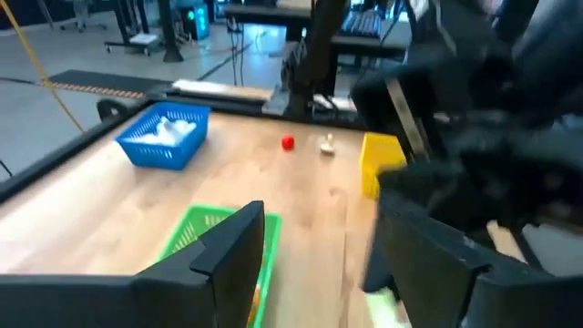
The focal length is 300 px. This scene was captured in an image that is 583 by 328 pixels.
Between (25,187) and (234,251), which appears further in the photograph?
(25,187)

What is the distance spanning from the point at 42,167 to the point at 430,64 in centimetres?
58.0

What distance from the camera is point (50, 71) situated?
3.264 meters

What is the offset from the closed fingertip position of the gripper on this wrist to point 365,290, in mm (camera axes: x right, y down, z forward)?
(27, 44, 41)

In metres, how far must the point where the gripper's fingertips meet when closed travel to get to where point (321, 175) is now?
0.405

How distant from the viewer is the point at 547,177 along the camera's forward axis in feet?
0.499

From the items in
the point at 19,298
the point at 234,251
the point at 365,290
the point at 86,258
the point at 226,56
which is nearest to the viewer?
the point at 19,298

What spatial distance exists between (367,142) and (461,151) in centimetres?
36.9

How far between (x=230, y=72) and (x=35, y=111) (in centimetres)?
185.5

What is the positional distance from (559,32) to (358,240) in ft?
0.967

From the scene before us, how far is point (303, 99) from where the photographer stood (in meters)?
0.653

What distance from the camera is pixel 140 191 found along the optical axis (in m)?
0.456

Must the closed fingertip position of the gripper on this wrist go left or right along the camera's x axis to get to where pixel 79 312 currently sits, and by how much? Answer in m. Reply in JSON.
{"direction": "left", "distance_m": 0.037}

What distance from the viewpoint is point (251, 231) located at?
0.087m

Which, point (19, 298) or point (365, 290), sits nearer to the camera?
point (19, 298)

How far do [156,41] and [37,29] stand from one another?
2398 millimetres

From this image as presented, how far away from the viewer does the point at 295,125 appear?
660 millimetres

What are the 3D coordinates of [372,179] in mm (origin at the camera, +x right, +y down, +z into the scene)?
(119, 20, 449)

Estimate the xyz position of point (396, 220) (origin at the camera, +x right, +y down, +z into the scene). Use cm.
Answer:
(3.1, 1.7, 9.0)

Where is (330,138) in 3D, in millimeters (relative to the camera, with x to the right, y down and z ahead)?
(69, -53, 560)

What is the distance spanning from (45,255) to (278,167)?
0.340 metres

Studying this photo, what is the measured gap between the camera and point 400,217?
0.088 meters

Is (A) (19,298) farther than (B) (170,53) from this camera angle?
No

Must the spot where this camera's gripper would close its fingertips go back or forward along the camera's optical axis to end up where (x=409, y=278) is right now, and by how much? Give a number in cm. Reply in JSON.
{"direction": "back", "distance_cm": 2.6}

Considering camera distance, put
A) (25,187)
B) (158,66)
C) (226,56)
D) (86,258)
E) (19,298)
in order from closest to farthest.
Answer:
(19,298) < (86,258) < (25,187) < (158,66) < (226,56)

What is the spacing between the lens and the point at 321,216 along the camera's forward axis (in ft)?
1.412

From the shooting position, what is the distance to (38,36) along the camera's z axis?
4.358 metres
